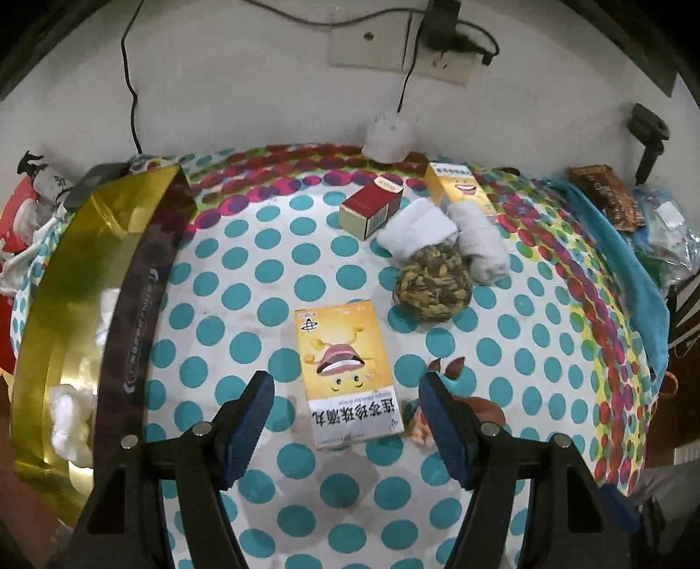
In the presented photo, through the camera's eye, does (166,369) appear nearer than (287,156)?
Yes

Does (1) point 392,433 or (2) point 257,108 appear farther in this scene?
(2) point 257,108

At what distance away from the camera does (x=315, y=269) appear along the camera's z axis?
0.22 meters

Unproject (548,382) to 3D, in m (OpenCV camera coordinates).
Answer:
(0.177, 0.070, 0.177)

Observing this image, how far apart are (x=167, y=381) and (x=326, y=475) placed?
133 mm

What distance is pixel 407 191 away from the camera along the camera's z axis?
277 millimetres

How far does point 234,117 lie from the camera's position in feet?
0.90

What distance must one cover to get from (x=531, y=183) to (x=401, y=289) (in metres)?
0.36

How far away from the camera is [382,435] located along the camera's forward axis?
13.3 cm

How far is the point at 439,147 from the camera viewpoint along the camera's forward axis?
0.32 meters

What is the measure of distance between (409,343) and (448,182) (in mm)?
174

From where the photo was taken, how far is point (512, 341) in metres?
0.20

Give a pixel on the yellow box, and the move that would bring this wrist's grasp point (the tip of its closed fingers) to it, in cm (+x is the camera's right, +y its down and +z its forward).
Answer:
(346,372), offset (0.1, 0.5, 1.8)

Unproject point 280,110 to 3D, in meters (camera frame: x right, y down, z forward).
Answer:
(-0.084, -0.247, 0.276)

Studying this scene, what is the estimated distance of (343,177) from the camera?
282 mm

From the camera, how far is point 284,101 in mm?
265

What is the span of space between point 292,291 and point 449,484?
0.607 feet

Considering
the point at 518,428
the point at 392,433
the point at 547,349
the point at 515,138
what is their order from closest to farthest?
the point at 392,433 < the point at 518,428 < the point at 547,349 < the point at 515,138
